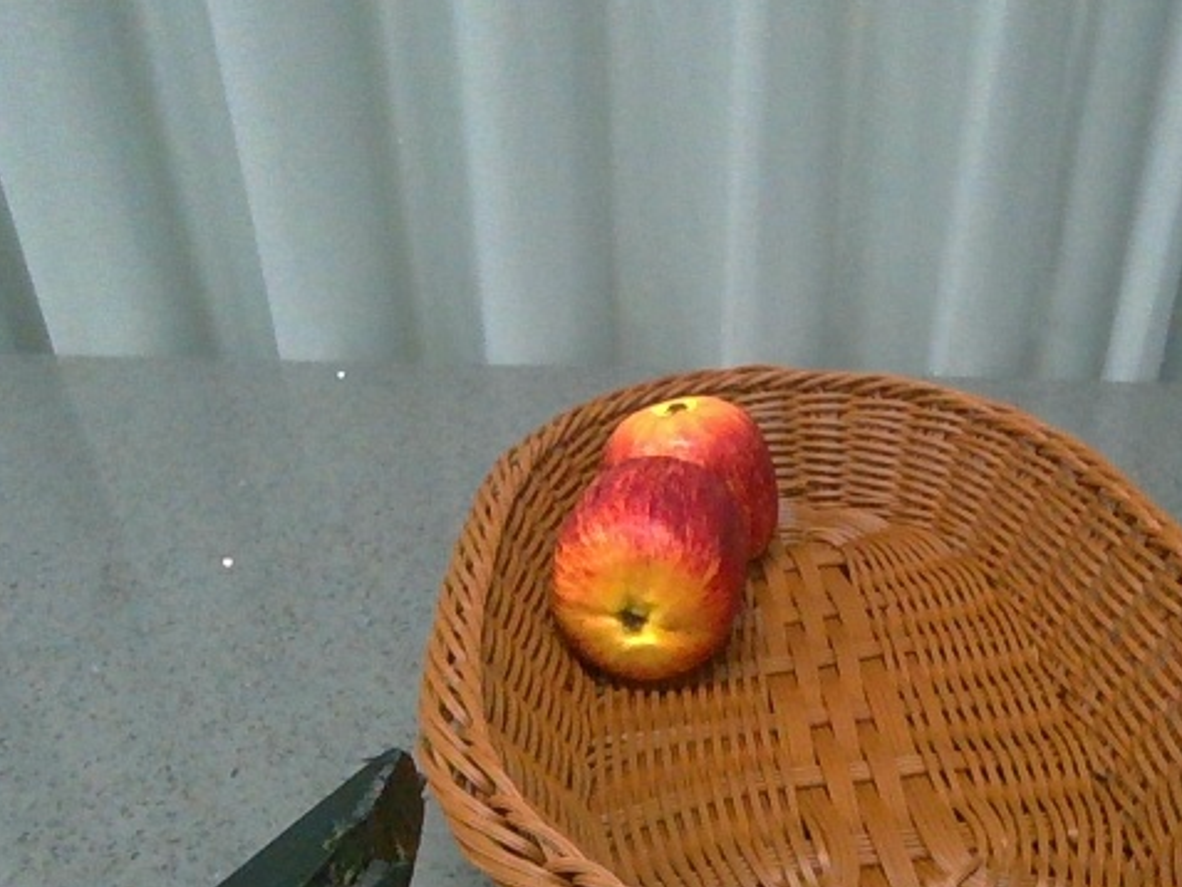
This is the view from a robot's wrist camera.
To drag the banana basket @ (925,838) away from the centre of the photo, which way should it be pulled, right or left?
right
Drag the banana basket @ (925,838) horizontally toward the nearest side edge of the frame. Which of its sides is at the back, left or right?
left
